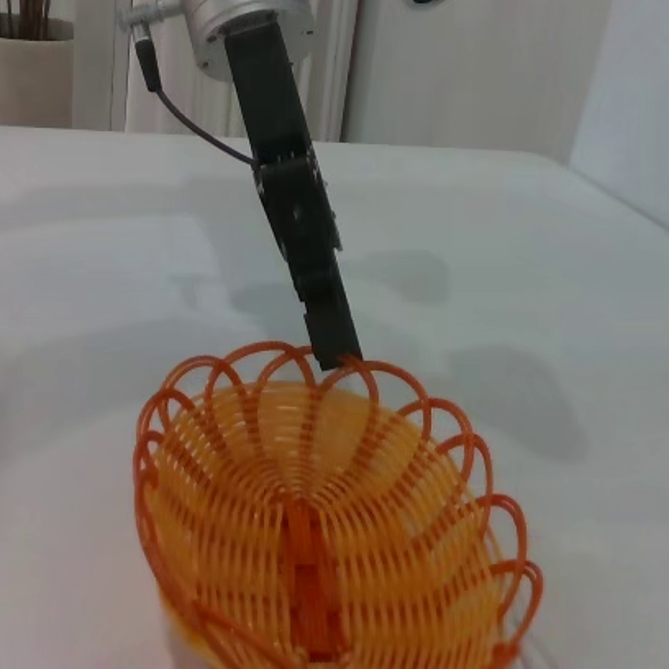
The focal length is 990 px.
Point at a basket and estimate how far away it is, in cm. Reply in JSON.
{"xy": [317, 533], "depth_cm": 37.4}
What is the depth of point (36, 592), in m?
0.336
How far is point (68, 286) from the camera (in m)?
0.559
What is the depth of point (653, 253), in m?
0.733
